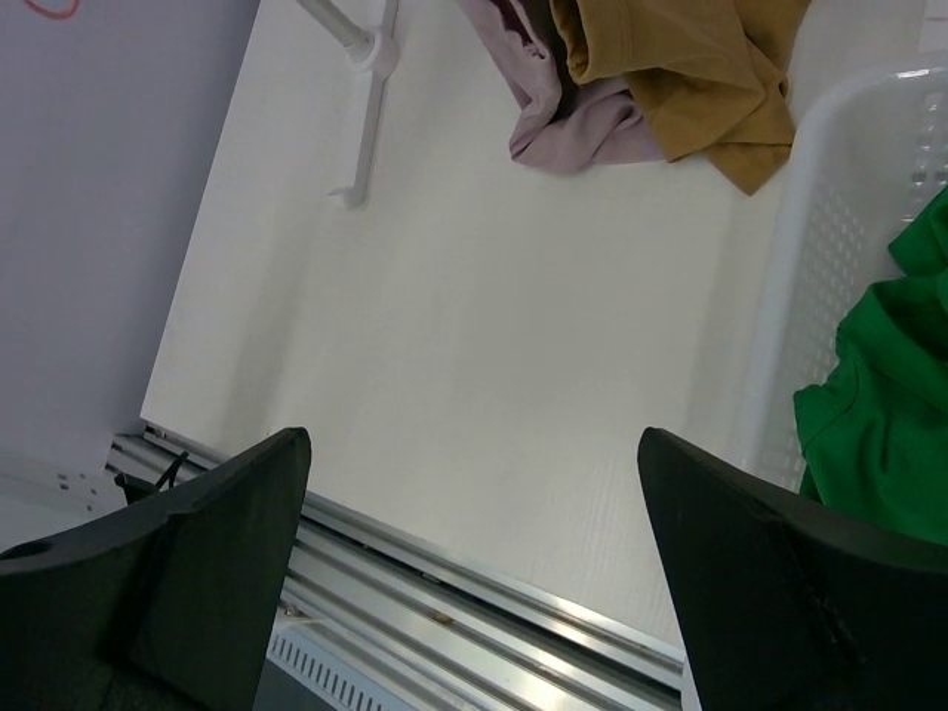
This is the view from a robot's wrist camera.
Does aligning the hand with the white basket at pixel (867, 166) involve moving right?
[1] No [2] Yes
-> [2] Yes
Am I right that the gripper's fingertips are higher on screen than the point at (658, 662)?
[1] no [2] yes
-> [2] yes
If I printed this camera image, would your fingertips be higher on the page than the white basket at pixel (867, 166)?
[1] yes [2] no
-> [2] no
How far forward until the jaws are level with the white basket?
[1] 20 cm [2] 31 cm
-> [1] 20 cm
